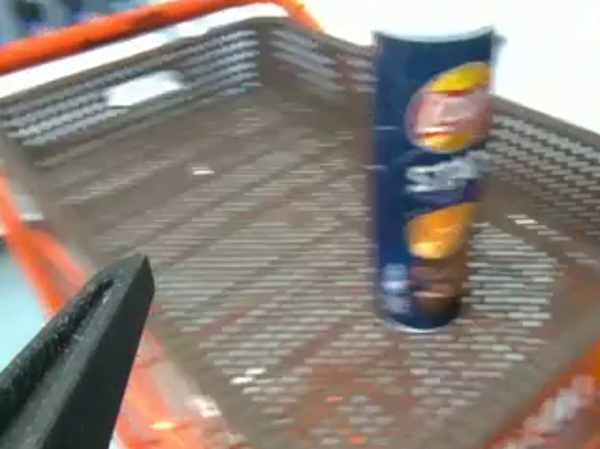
the can near (x=431, y=109) breadth - 2 in
the can near (x=431, y=109) camera range - 12 in
